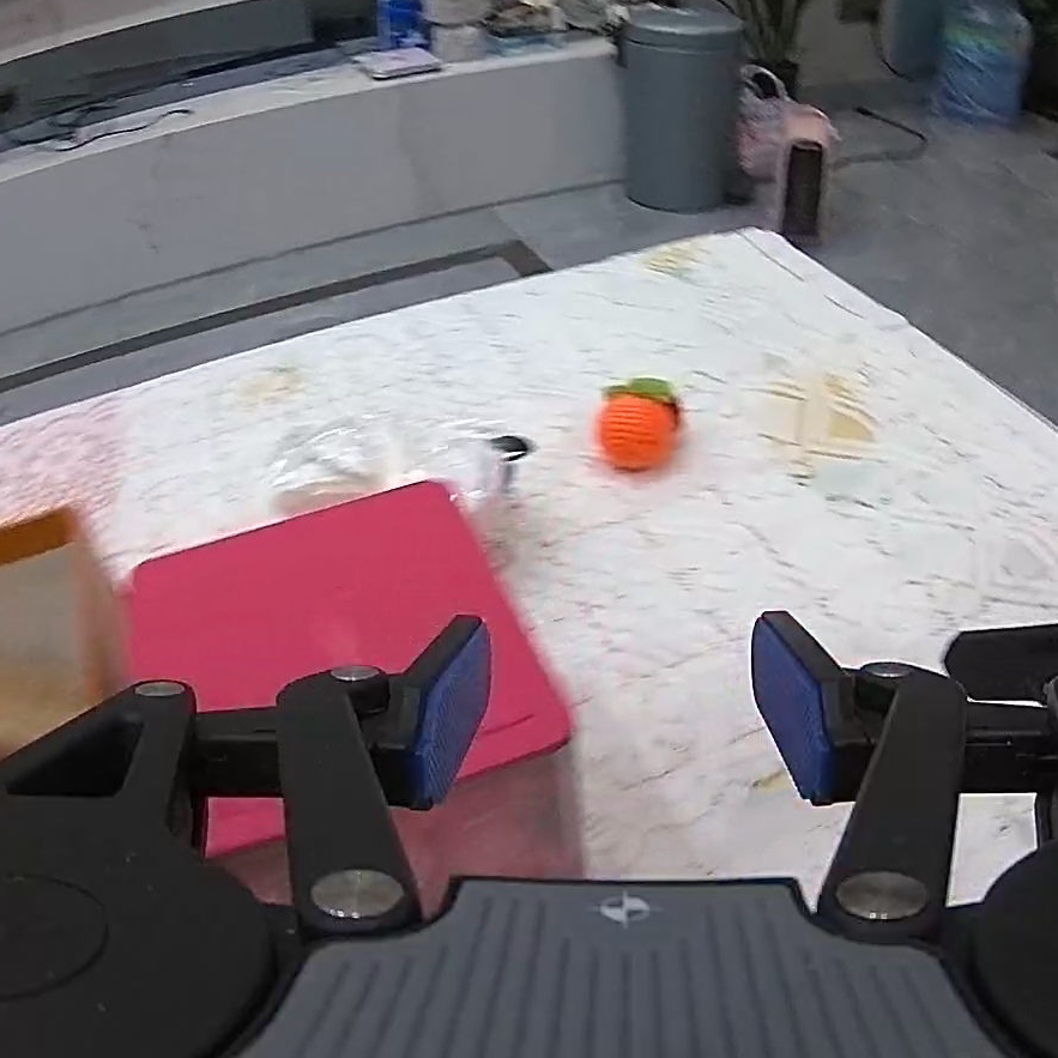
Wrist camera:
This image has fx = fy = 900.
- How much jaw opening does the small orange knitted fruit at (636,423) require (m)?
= 0.043
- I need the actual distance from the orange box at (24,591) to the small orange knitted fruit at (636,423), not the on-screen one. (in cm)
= 29.9
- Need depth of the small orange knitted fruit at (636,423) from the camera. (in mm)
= 456
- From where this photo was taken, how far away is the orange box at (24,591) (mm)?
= 274
